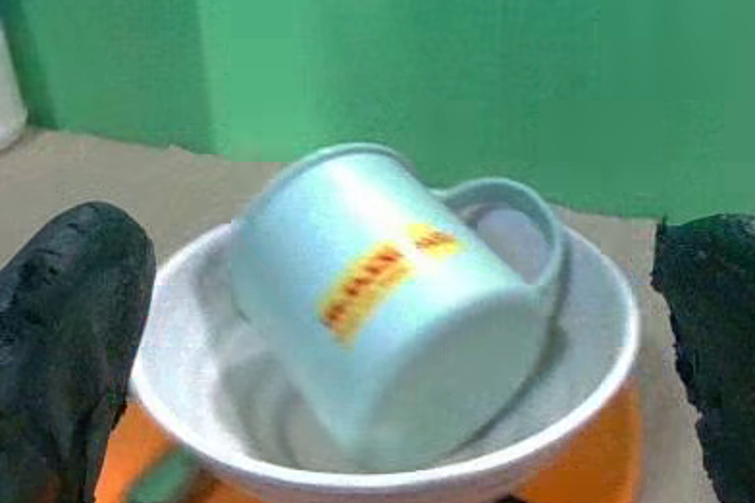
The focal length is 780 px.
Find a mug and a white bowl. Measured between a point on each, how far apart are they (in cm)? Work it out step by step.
Mug: at (395, 318), depth ≈ 21.4 cm
White bowl: at (207, 376), depth ≈ 25.5 cm
Offset in the image plane ≈ 6.5 cm
Depth offset = 25.5 - 21.4 = 4.1 cm
Straight-line distance = √(offset in the image plane² + depth offset²) = √(6.5² + 4.1²) = 7.7 cm
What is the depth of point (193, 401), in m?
0.238
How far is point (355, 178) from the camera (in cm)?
25.0
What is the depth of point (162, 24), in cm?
53.9
